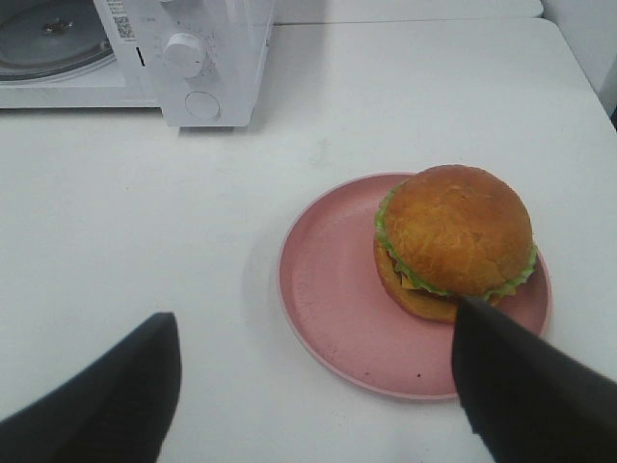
Q1. How far off is the pink plate at <328, 290> from the hand's fingertips?
Options: 0.290 m | 0.149 m | 0.076 m | 0.039 m
A1. 0.290 m

Q2. Looking down from my wrist, is the burger at <453, 242> off to my left?
Options: Yes | No
A2. No

Q3. Is the burger at <453, 242> still farther away than 0.09 m along the line the tool tip is pointing?
Options: No | Yes
A3. Yes

